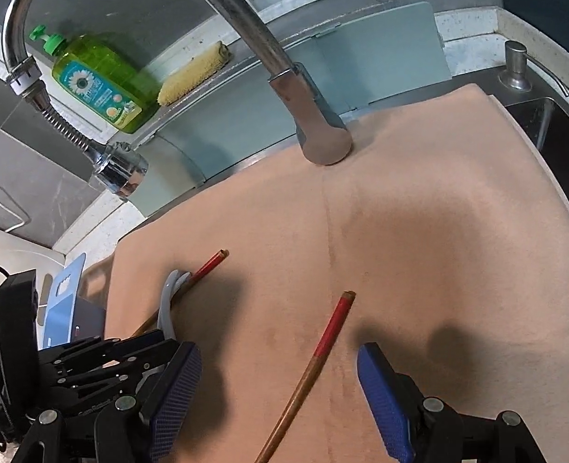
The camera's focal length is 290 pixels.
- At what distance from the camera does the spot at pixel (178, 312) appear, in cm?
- 26.7 cm
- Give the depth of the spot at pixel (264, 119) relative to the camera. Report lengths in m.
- 0.333 m
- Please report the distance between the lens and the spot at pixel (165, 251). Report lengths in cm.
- 32.4 cm
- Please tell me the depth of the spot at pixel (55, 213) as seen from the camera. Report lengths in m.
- 0.516 m
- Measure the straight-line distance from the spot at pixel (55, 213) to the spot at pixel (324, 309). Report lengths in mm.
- 658 mm
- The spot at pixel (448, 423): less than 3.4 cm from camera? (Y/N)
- N
